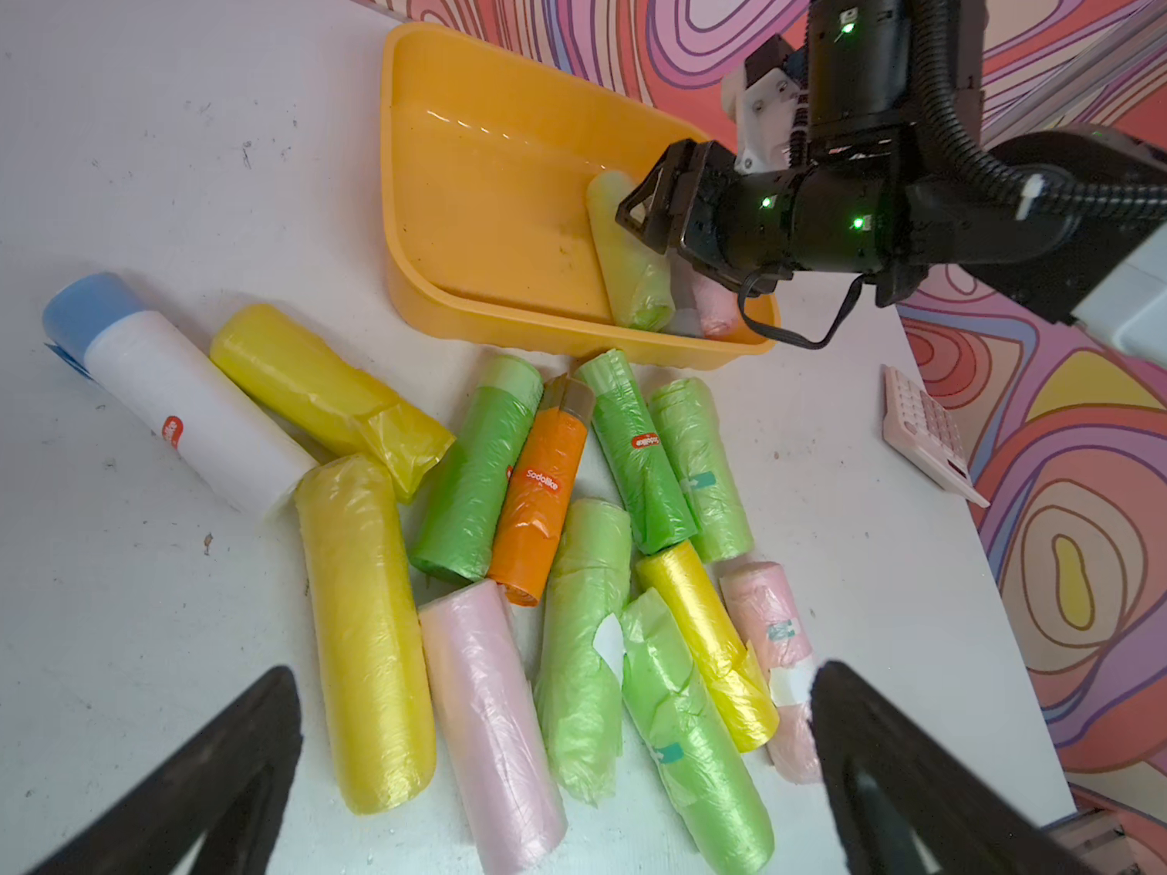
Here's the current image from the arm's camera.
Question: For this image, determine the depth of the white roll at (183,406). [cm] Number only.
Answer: 26.4

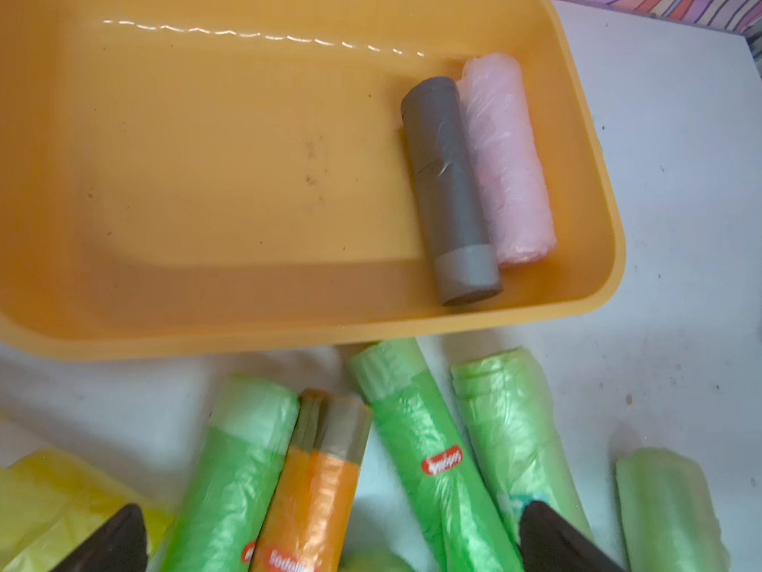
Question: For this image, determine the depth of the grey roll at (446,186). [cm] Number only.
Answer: 25.6

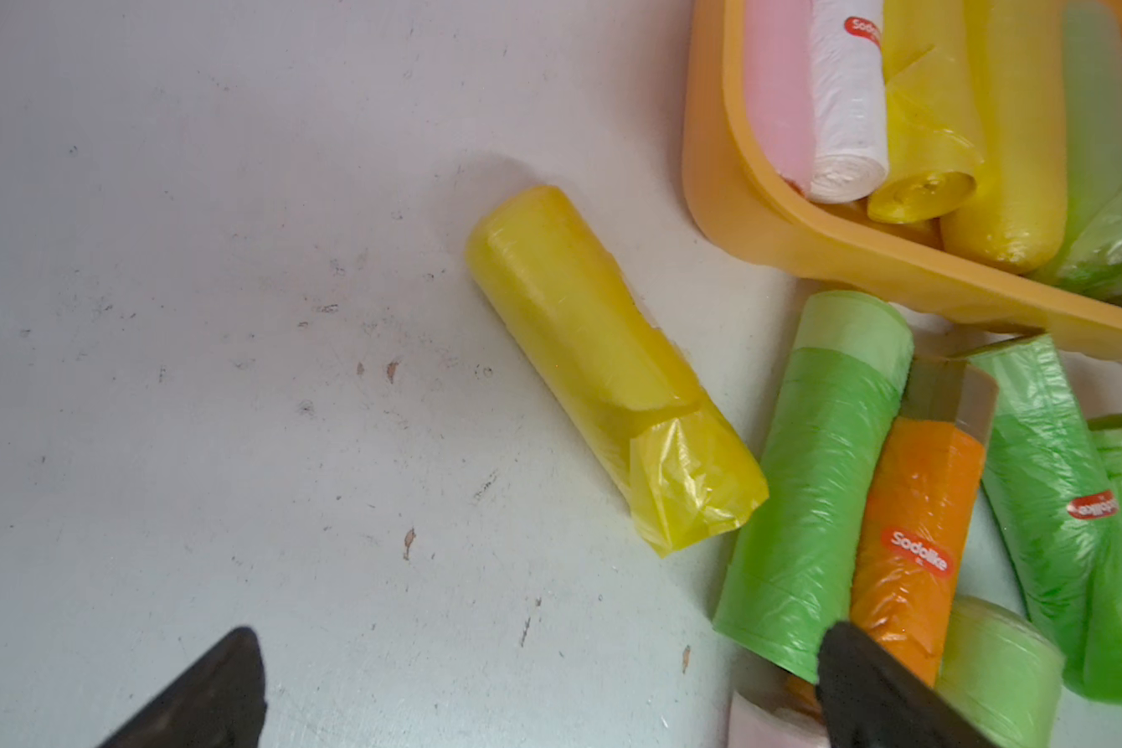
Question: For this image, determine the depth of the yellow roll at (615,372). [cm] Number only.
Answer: 20.1

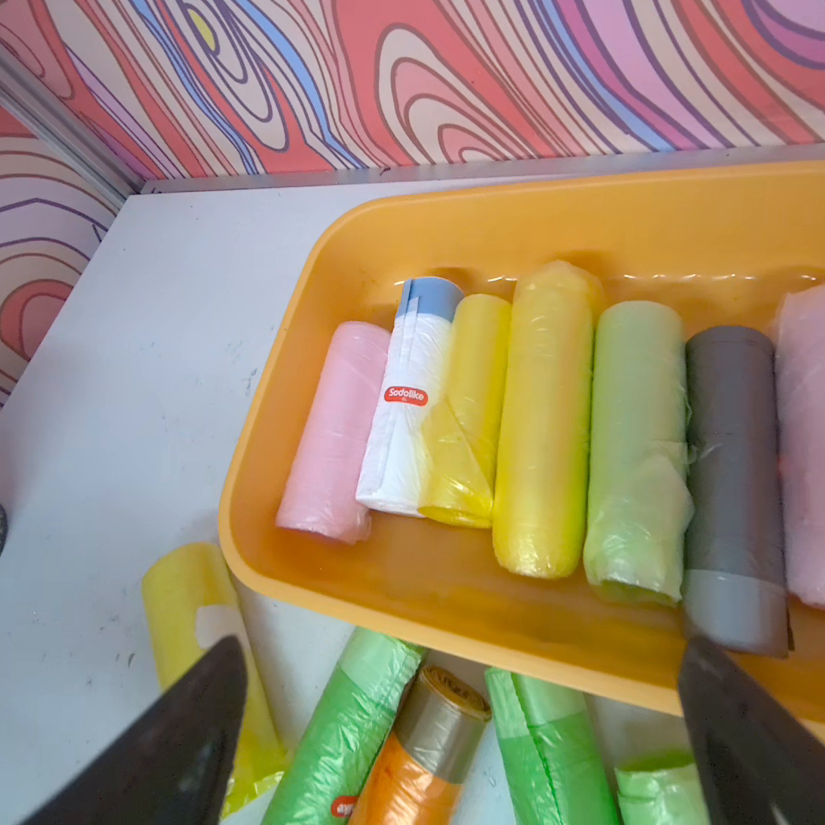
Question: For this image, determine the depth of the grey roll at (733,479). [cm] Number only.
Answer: 23.3

